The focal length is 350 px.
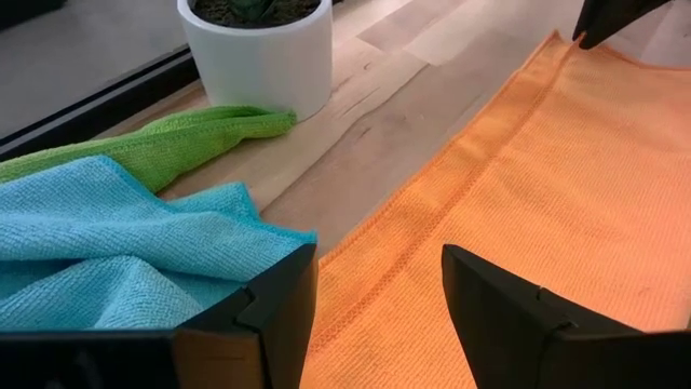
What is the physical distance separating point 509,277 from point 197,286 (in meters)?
0.14

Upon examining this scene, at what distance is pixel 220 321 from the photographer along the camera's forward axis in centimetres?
6.1

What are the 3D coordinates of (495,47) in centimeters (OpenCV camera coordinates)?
(13.8, -14.2, 32.7)

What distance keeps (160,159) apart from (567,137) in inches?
11.03

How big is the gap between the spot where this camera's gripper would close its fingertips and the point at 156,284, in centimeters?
9.3

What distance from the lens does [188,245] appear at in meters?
0.17

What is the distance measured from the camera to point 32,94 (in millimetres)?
1526

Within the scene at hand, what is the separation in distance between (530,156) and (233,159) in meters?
0.21

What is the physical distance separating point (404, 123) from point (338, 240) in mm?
110

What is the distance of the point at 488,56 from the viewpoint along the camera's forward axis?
318 millimetres

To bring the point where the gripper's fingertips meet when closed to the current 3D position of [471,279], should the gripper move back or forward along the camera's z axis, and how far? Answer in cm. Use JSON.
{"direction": "back", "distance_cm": 2.5}

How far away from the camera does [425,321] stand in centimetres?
17.9

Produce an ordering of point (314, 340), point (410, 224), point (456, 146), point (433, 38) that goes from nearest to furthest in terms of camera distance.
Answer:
point (314, 340), point (410, 224), point (456, 146), point (433, 38)

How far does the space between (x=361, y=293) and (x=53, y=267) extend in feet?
0.47

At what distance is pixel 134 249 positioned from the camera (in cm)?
15.6

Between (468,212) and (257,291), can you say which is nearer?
(257,291)

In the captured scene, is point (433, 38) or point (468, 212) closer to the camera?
point (468, 212)

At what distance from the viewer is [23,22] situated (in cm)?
179.5

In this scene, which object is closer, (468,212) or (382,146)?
(468,212)

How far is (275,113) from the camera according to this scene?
0.24m

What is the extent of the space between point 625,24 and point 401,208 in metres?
0.26

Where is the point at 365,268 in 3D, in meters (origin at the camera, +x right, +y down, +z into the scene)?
(0.009, 0.039, 0.194)

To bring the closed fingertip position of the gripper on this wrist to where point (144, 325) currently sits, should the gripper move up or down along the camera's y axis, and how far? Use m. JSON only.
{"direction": "down", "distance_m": 0.026}

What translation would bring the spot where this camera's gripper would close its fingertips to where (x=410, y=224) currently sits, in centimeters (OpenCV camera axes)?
(2.7, -0.3, 10.2)

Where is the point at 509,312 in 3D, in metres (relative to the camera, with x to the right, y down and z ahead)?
(0.032, 0.023, 0.069)

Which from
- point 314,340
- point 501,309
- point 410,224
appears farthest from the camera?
point 410,224

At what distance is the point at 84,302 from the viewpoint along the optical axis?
148 millimetres
